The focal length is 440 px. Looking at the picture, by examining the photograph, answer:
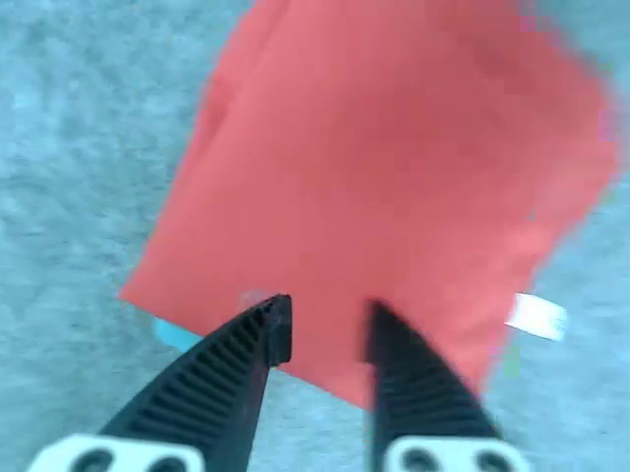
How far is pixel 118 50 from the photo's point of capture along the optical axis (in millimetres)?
179

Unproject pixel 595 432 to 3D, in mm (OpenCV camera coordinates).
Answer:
(158, 114, 259)

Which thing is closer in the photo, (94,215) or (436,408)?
(436,408)

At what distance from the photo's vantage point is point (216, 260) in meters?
0.188

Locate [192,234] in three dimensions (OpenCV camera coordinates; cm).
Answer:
(-5.6, -0.1, 18.7)

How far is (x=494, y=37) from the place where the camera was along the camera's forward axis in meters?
0.190

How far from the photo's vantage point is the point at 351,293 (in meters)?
0.190

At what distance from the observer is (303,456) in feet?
0.801

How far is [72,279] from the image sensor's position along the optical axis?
202 millimetres

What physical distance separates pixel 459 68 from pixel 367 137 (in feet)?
0.171

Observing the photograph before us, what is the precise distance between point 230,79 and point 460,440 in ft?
0.520

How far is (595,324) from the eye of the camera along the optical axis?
0.239 m

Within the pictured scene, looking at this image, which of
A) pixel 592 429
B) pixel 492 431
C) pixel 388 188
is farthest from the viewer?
pixel 592 429

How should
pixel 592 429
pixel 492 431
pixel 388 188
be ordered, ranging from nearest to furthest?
pixel 492 431 < pixel 388 188 < pixel 592 429

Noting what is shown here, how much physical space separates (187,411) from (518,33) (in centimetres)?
19.5

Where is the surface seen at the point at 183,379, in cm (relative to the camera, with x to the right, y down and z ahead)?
(-3.0, 3.0, 9.5)

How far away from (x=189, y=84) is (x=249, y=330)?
117 mm

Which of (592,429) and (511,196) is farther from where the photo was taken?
(592,429)

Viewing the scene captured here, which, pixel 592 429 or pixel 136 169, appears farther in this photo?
pixel 592 429

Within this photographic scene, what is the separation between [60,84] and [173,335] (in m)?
0.112

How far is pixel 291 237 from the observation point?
0.181 meters

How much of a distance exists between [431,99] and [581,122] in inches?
2.88

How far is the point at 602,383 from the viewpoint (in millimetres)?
250
